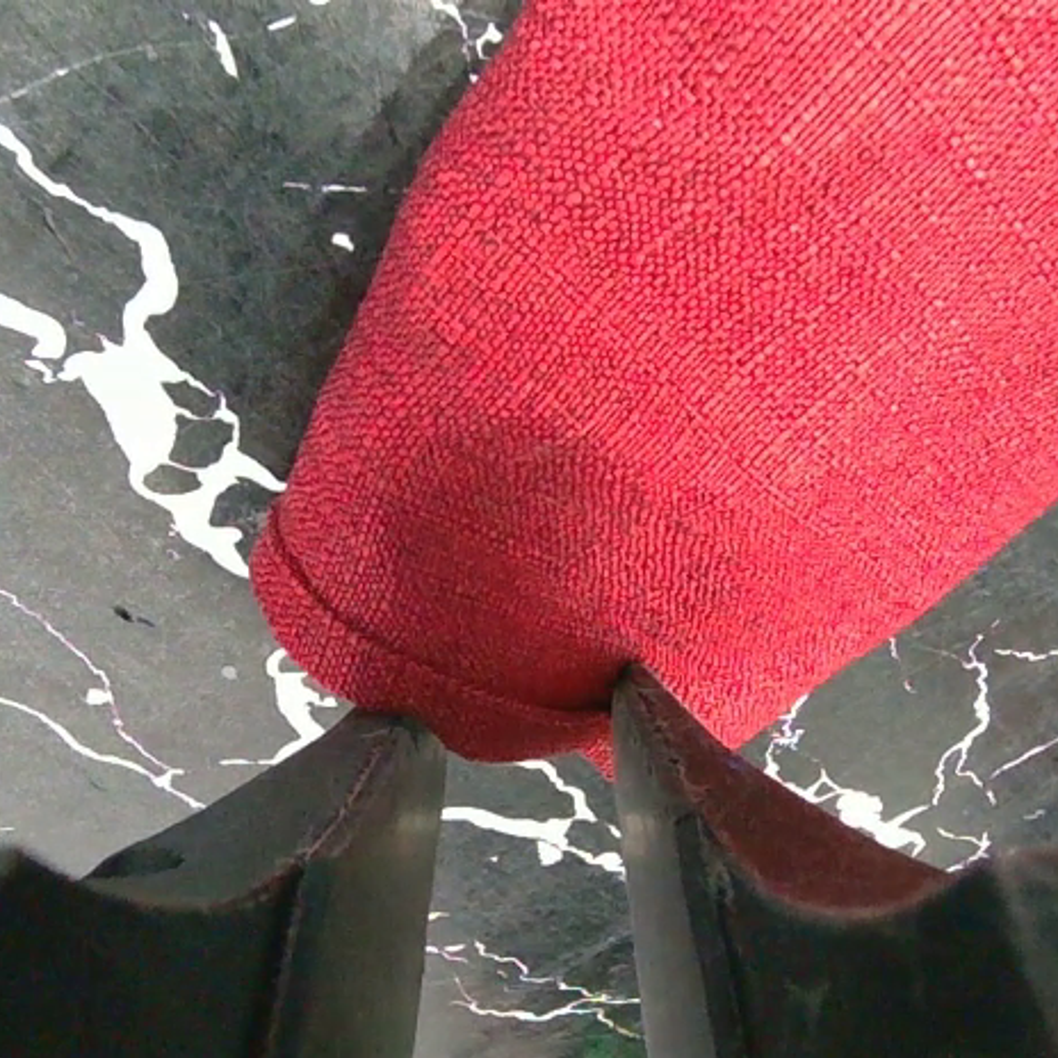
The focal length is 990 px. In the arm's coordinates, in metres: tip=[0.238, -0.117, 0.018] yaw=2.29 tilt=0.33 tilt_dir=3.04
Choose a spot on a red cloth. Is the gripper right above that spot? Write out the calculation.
Red cloth: pixel (837, 256)
Where the gripper would land: (525, 674)
Offset right in the image ≈ 0.028 m
Offset up in the image ≈ 0.068 m
Image right, in the arm's axes = (cos(yaw), sin(yaw)) = (cos(2.29), sin(2.29)) = (-0.659, 0.752)
Image up, in the arm's axes = (-sin(yaw), cos(yaw)) = (-0.752, -0.659)
Move = offset right × image right + offset up × image up = 0.028 × (-0.659, 0.752) + 0.068 × (-0.752, -0.659) = (-0.070, -0.024) m
Goal = tip + move = (0.238, -0.117) + (-0.070, -0.024) = (0.168, -0.141) m
Distance to move = √((-0.070)² + (-0.024)²) = 0.074 m
Lined up (within 0.02 m)? 0.074 ≥ 0.02, so no
